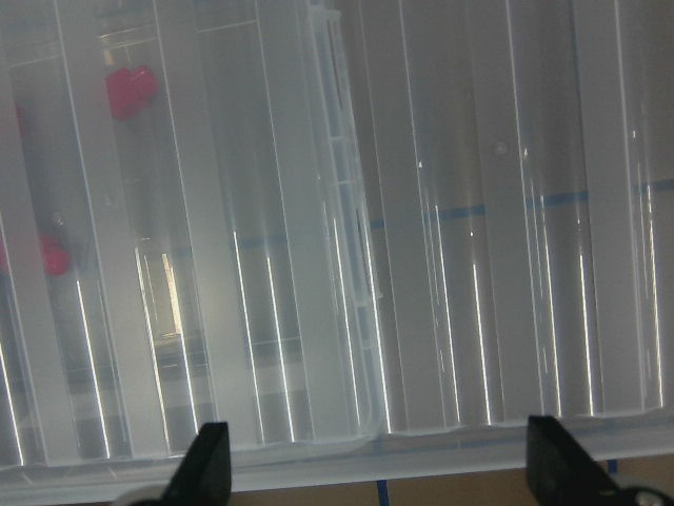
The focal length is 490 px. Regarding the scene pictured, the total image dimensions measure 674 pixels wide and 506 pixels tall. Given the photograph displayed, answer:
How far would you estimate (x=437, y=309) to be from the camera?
0.49m

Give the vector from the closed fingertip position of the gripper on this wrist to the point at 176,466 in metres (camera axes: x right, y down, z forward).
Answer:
(-0.126, 0.092, 0.184)

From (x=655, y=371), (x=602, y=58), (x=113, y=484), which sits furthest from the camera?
(x=655, y=371)

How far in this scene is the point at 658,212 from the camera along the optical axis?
47.3 cm

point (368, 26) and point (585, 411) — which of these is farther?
point (585, 411)

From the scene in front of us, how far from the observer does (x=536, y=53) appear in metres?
0.46

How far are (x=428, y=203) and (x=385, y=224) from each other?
4.5 cm

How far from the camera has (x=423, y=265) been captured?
0.48 metres

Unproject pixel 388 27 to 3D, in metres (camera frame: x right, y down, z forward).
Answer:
(0.046, -0.212, 0.456)

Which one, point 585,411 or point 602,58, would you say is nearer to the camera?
point 602,58

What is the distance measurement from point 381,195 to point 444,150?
0.243ft

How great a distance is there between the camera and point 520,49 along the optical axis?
45.6cm

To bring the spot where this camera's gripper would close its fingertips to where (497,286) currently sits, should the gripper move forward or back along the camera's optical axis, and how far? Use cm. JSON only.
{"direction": "forward", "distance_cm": 32.6}

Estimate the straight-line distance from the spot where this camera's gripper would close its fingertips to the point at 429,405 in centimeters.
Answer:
36.7

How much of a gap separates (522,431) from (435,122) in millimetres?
326

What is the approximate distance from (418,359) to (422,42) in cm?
30.8

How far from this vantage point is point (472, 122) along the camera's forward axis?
0.47 m

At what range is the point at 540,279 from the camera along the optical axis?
0.48m

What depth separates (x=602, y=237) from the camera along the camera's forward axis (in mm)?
477

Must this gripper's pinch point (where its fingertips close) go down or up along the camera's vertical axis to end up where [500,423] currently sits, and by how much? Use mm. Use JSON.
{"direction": "down", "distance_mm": 116}

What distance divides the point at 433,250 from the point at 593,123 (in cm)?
19.2

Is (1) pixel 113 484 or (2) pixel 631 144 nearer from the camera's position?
(1) pixel 113 484

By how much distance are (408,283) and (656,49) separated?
31.9cm

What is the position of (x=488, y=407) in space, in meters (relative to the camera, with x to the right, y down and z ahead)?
(0.154, 0.157, 0.503)

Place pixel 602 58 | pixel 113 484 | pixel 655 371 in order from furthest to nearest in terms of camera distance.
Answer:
pixel 655 371, pixel 602 58, pixel 113 484

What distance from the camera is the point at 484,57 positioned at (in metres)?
0.46

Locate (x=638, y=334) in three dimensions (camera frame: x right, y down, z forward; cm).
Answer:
(30.1, 8.0, 48.9)
